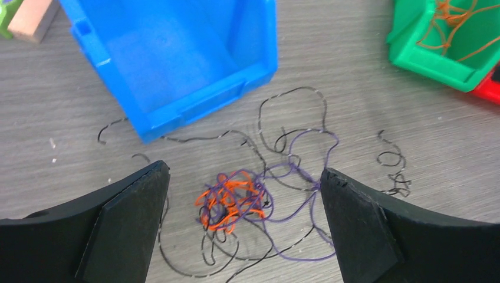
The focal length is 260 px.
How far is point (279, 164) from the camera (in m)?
0.289
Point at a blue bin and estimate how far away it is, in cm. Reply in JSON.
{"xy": [181, 54], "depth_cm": 30.4}
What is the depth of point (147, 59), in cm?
29.4
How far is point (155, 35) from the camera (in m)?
0.304
